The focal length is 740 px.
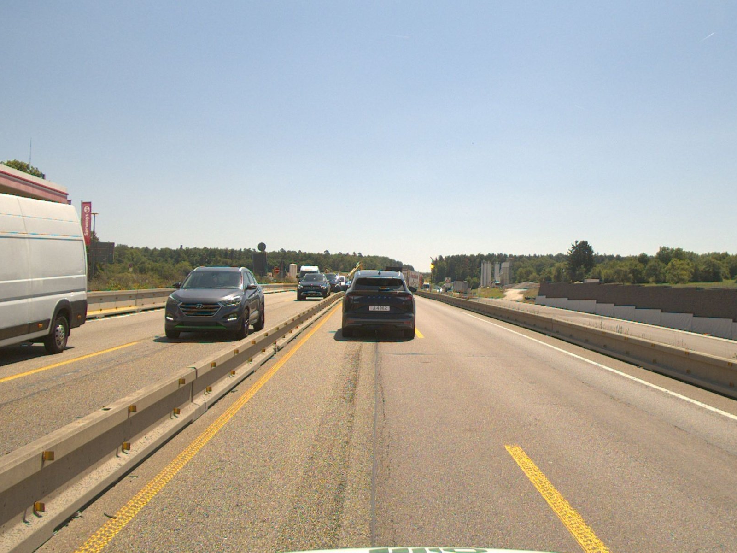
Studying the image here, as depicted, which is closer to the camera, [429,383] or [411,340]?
[429,383]

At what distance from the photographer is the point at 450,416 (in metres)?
8.16

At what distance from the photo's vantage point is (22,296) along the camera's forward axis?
12494 millimetres

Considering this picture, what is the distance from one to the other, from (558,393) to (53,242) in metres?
9.42

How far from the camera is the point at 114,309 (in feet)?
85.8

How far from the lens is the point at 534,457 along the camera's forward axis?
6.21 meters

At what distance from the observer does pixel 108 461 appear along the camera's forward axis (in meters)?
5.46

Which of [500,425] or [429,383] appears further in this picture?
[429,383]

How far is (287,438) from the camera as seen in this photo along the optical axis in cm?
694

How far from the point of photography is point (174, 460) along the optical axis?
20.1 ft

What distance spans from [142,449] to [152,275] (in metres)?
29.9

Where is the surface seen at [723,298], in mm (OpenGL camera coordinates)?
(38090, -2264, -78738)

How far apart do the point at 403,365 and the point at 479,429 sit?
5303 millimetres

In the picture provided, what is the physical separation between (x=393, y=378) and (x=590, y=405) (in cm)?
302

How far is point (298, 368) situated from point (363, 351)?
2.87 meters

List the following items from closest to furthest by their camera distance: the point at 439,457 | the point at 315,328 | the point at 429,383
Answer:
the point at 439,457 → the point at 429,383 → the point at 315,328

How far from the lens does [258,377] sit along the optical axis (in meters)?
11.2

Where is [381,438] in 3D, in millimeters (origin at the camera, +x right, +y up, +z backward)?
(125, -1446, -6957)

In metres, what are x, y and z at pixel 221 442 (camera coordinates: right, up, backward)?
(-1.32, -1.42, -6.76)

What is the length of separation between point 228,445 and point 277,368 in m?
5.38

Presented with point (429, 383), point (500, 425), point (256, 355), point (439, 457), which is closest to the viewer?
point (439, 457)

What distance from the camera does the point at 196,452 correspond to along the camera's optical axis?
650cm

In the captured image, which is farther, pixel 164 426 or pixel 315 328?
pixel 315 328
